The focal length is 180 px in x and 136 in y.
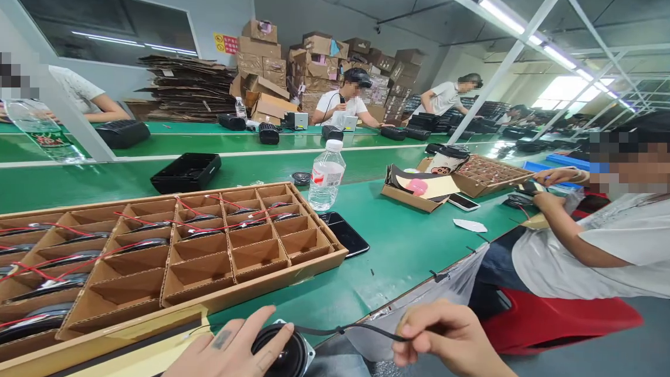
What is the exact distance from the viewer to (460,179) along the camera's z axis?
677 mm

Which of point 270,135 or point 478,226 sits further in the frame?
point 270,135

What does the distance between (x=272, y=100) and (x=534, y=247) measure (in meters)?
3.256

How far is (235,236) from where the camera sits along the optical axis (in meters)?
0.294

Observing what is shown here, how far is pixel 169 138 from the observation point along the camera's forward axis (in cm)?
89.3

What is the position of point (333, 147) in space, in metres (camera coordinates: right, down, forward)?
(-0.004, -0.104, 0.363)

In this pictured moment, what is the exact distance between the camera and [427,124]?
6.236 ft

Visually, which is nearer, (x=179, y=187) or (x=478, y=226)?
(x=179, y=187)

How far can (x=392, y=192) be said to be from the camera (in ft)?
1.831

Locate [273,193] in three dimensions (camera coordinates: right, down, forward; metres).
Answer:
(-0.151, 0.016, 0.437)

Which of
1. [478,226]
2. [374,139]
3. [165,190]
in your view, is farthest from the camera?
[374,139]

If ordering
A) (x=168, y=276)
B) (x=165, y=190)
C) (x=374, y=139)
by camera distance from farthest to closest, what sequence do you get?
(x=374, y=139) → (x=165, y=190) → (x=168, y=276)

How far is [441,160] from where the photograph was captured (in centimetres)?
63.8

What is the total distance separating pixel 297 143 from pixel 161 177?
43.01 inches

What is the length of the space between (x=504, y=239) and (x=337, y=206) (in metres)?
0.741

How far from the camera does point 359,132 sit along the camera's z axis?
1597mm

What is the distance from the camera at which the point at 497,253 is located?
26.84 inches

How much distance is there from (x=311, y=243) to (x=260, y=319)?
0.173 m

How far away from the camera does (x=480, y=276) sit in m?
0.687

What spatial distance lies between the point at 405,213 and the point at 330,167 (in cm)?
29.6

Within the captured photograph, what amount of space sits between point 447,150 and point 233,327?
730 millimetres

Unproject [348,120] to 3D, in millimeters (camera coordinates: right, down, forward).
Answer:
(108, -719, 1522)
